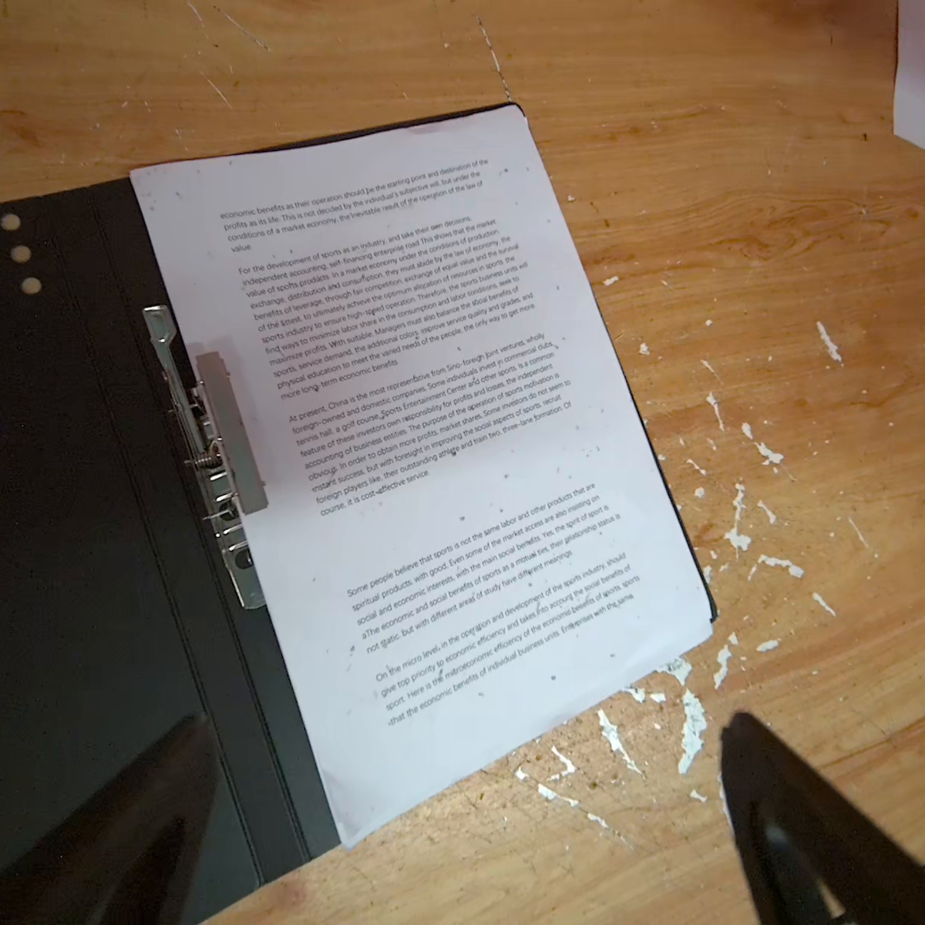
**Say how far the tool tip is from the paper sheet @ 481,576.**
about 17.1 cm

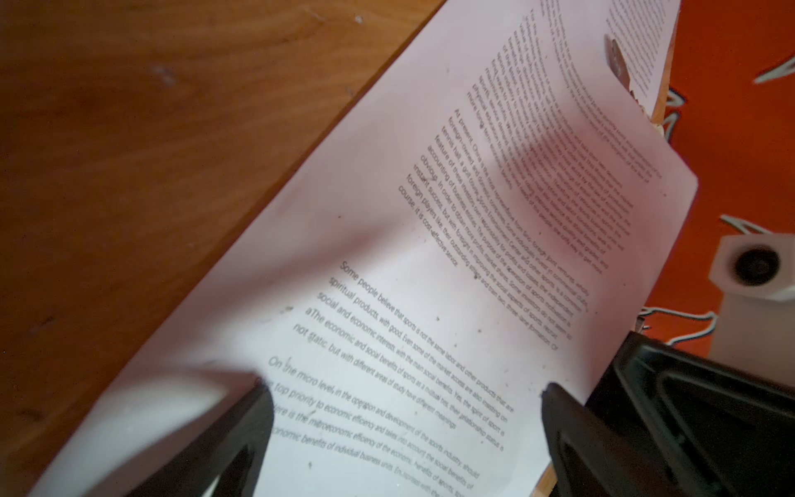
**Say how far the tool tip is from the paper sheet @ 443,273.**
about 5.4 cm

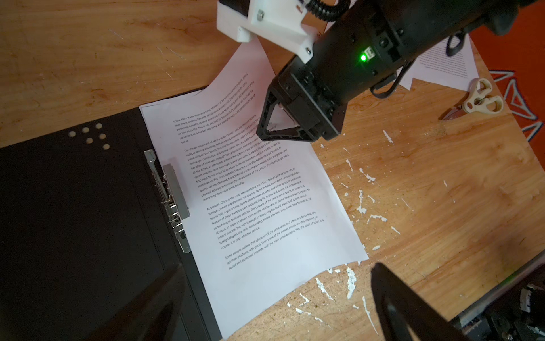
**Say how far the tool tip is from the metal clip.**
about 20.9 cm

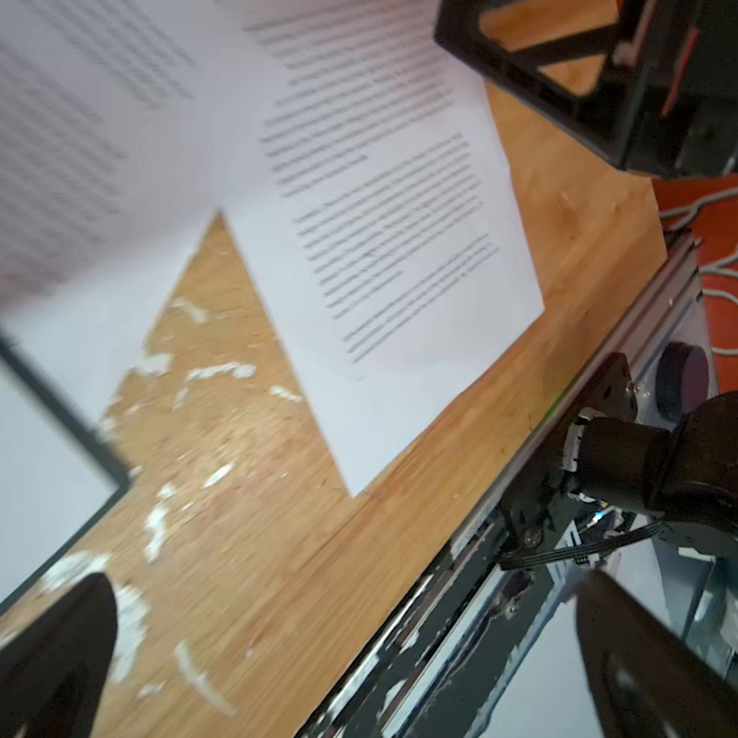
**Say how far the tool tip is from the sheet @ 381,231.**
about 20.3 cm

